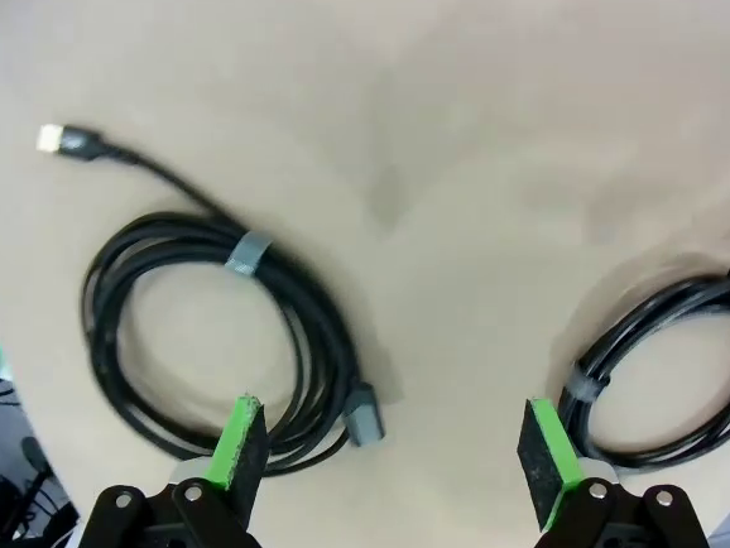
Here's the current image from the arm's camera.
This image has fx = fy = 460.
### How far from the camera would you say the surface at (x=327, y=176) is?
18 cm

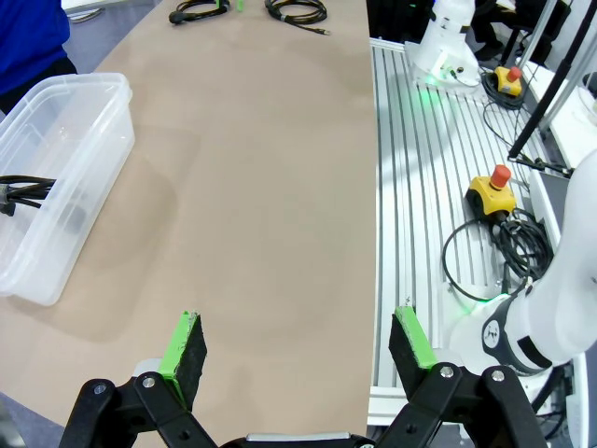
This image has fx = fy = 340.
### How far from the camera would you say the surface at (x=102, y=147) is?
37 cm

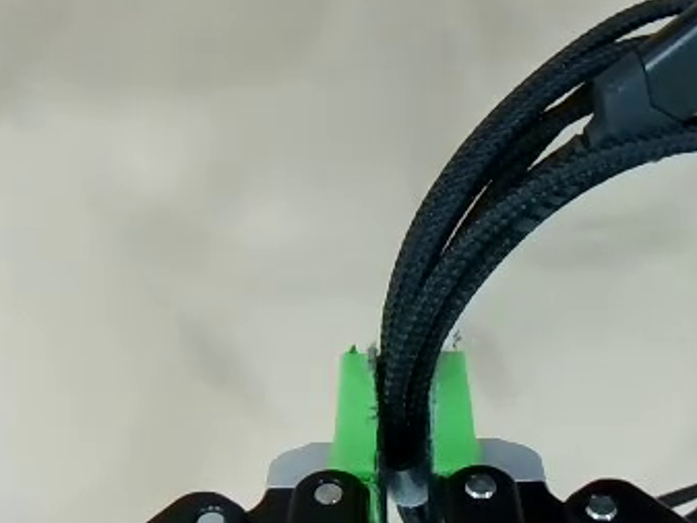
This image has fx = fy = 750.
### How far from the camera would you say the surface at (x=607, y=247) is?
27 cm

